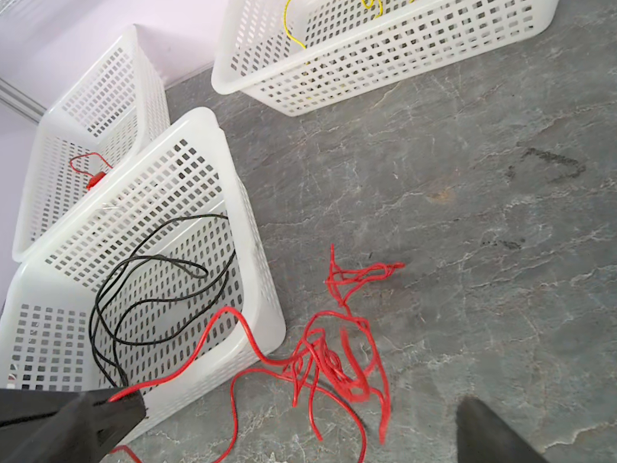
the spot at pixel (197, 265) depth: 453 mm
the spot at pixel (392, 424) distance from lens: 306 mm
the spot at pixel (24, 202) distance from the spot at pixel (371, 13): 561 mm
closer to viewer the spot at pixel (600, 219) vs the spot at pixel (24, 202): The spot at pixel (600, 219)
